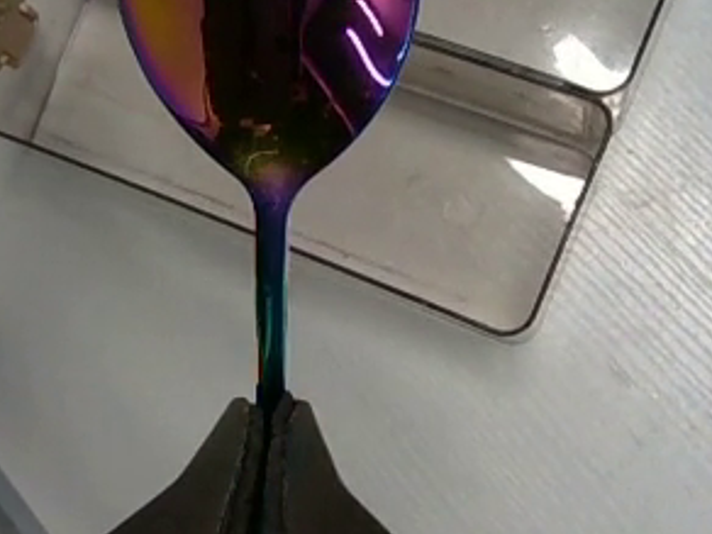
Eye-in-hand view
depth from camera for the spot at <103, 396>
(Unit: cm)
roughly 38 centimeters
What is the distance between the spot at <540, 137> and the spot at <164, 515>, measured point to point? (Unit: cm)
roughly 29 centimeters
Which lies at the greater depth: the spot at <164, 515> or the spot at <398, 201>?
the spot at <398, 201>
Depth to the spot at <540, 137>, please. (Unit: cm)
roughly 36 centimeters
how far between the spot at <335, 386> and the spot at <515, 335>
(Unit: cm)
roughly 7 centimeters
The spot at <335, 386> closer than 80 centimeters to the lens? Yes or no?
yes
Distance of the spot at <515, 335> from the lens? (Unit: cm)
roughly 35 centimeters
Please give distance of the spot at <459, 120> from the spot at <103, 396>. (Unit: cm)
roughly 18 centimeters
